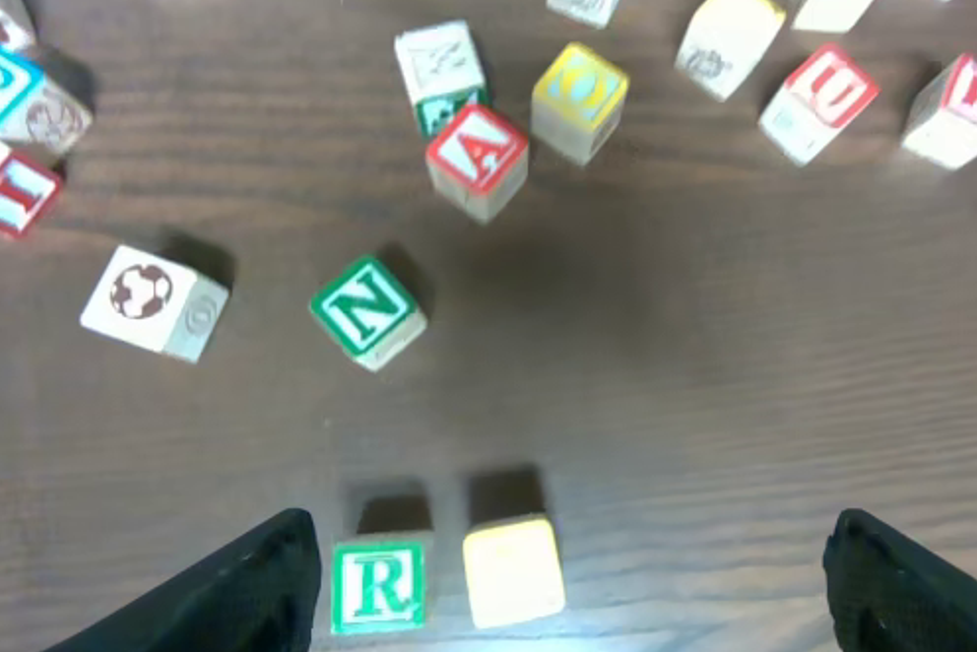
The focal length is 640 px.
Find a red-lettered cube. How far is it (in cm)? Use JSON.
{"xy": [477, 150], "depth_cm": 24.5}
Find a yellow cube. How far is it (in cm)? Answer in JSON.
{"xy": [517, 595], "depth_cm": 21.2}
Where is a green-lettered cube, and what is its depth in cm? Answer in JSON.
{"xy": [363, 308], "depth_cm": 22.9}
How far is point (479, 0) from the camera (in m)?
0.294
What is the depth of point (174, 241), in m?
0.259
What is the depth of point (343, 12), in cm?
28.7
